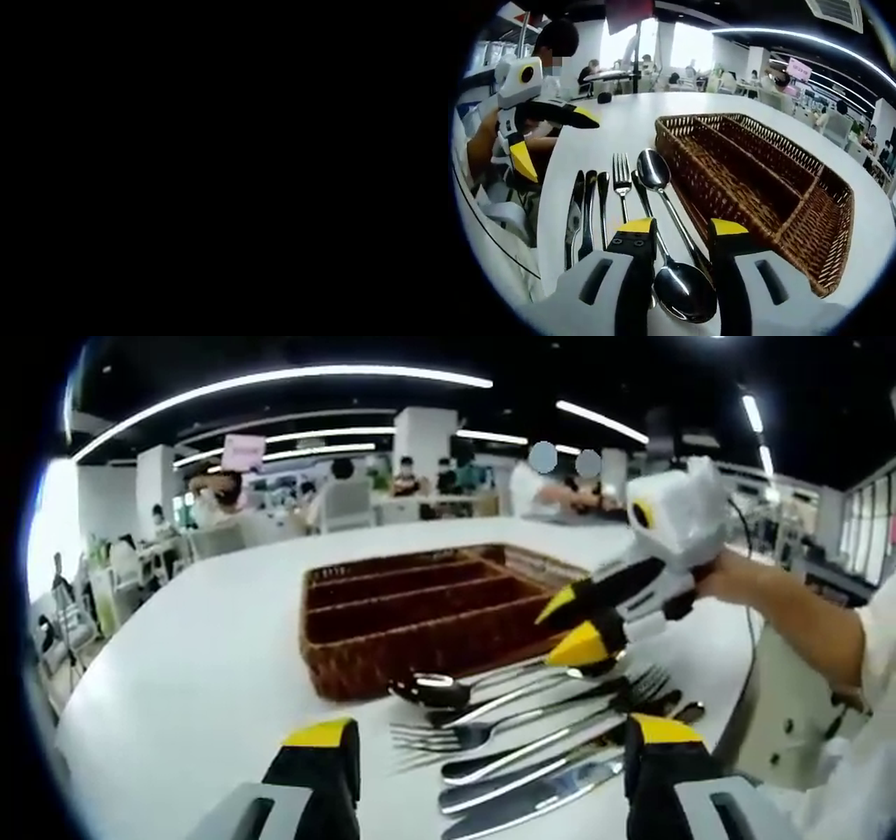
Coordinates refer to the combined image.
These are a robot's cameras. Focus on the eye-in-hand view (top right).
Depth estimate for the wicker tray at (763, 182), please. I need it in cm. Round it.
The wicker tray at (763, 182) sits about 18 cm away.

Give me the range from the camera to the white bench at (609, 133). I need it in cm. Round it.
Roughly 31 cm.

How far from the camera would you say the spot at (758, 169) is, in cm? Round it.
About 18 cm.

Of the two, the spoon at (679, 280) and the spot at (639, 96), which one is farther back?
The spot at (639, 96) is farther.

